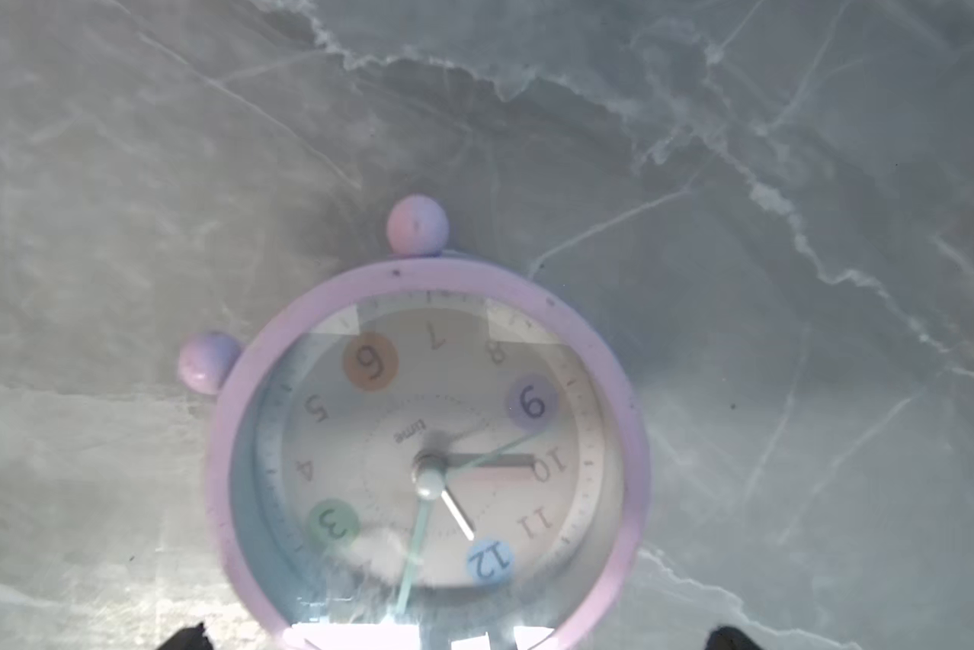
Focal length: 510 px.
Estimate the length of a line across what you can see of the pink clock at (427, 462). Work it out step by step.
True span ≈ 8.2 cm
Opposite edges: (235, 589), (606, 346)
Span in the image = √((606 - 235)² + (589 - 346)²) = 443 px
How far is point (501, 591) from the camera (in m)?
0.112
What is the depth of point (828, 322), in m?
0.128
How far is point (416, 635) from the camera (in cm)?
11.0
